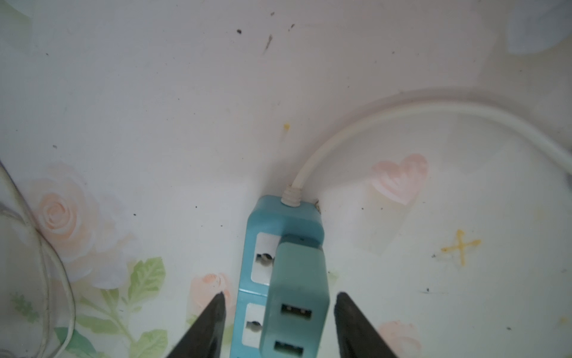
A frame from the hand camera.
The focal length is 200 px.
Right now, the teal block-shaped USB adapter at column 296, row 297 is 1.6 centimeters from the gripper tips.
